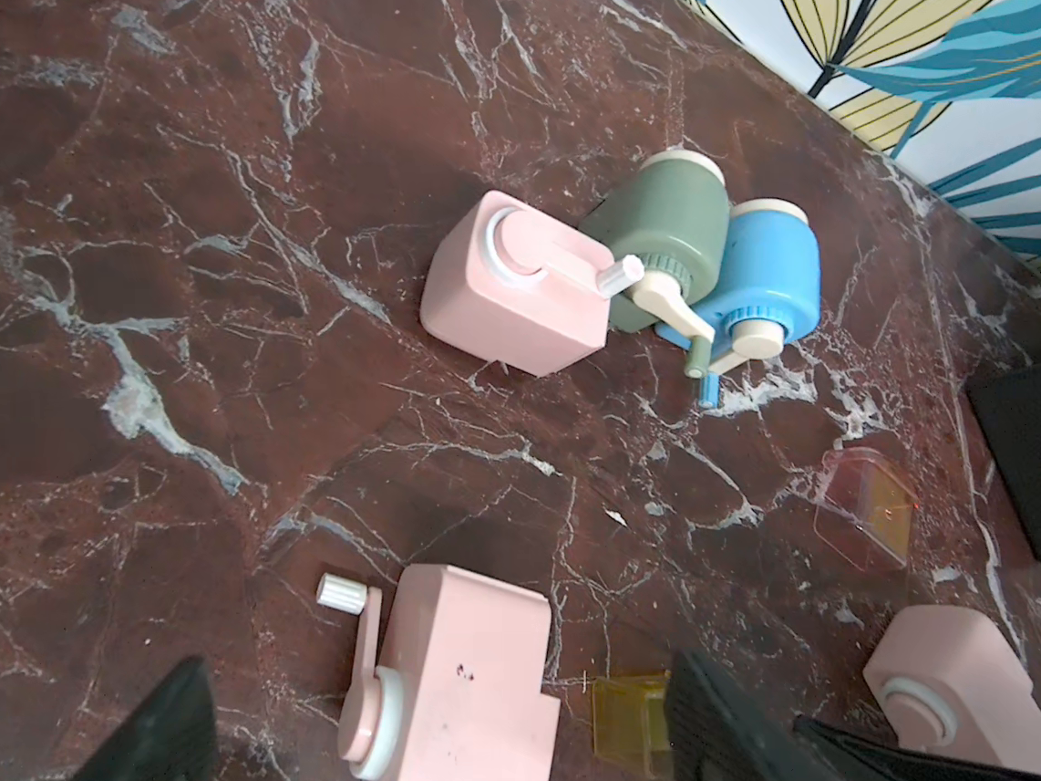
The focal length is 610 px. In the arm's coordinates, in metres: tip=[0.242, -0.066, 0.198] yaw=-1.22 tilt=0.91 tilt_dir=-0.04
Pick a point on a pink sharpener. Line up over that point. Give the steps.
Pink sharpener: at (447, 718)
Spot straight below the gripper: (242, 609)
Offset right in the picture ~ 0.065 m
Offset up in the picture ~ -0.034 m
Picture right, in the arm's axes = (cos(yaw), sin(yaw)) = (cos(-1.22), sin(-1.22)) = (0.344, -0.939)
Picture up, in the arm's axes = (-sin(yaw), cos(yaw)) = (0.939, 0.344)
Move = offset right * picture right + offset up * picture up = 0.065 * (0.344, -0.939) + (-0.034) * (0.939, 0.344) = (-0.010, -0.073) m
Goal = tip + move = (0.242, -0.066) + (-0.010, -0.073) = (0.232, -0.139) m
Length of the move = sqrt((-0.010)**2 + (-0.073)**2) = 0.074 m
Lined up to begin with (within 0.02 m)? 0.074 >= 0.02, so no
